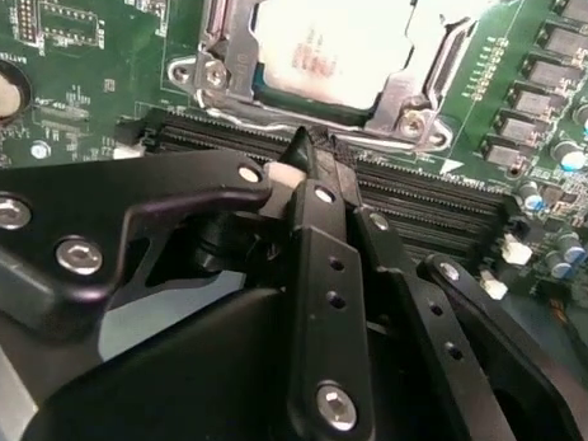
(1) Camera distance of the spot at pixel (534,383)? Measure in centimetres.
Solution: About 9.6 centimetres
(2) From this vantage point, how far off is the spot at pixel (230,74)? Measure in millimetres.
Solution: About 166 millimetres
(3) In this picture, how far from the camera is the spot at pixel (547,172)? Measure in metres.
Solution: About 0.186 metres
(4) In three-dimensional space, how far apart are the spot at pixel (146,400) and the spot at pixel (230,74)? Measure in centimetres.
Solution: About 12.6 centimetres
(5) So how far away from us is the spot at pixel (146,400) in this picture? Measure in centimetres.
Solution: About 6.1 centimetres
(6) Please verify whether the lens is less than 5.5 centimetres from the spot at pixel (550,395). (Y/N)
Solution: N
